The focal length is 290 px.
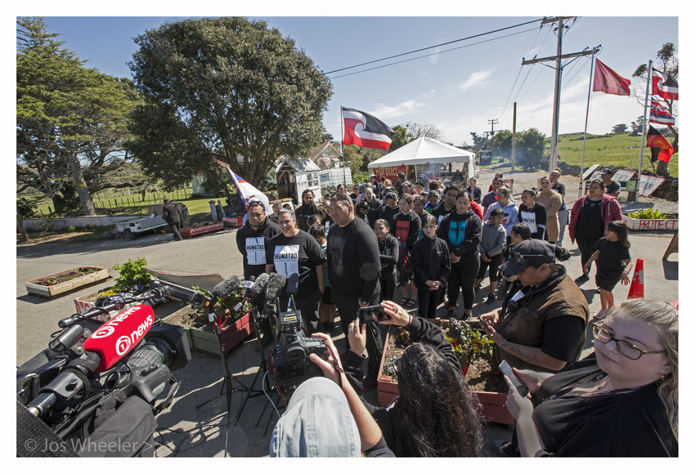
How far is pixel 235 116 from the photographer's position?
13.8 metres

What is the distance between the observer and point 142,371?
1.74 m

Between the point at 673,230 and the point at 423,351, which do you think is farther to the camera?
the point at 673,230

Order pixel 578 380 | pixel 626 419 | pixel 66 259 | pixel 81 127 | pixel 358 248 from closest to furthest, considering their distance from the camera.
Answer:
pixel 626 419, pixel 578 380, pixel 358 248, pixel 66 259, pixel 81 127

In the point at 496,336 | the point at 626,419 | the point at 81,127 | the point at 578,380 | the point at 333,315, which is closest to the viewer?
the point at 626,419

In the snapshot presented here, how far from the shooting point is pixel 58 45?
47.6 ft

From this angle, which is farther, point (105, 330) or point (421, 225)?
point (421, 225)

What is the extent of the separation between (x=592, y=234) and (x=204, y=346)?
6081mm

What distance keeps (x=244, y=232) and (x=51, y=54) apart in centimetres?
1872

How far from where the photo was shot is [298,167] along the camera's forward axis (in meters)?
19.2

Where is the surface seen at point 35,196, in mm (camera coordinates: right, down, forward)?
(-19032, -2469, 17812)

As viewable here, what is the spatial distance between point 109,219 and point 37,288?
11323 millimetres

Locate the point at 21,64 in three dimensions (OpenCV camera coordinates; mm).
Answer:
(-14151, -7475, 12680)

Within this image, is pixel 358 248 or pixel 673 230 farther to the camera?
pixel 673 230

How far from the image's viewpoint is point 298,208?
720 centimetres

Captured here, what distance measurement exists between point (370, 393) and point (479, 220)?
8.58 feet

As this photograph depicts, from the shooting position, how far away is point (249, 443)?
2545 mm

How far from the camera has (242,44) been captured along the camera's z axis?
13.4 meters

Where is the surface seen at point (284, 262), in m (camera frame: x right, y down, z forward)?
(-0.73, 0.30, 3.42)

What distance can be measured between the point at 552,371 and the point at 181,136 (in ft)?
52.2

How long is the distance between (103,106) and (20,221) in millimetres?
7258

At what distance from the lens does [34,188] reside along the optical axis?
1647cm

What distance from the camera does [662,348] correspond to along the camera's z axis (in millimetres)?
1171
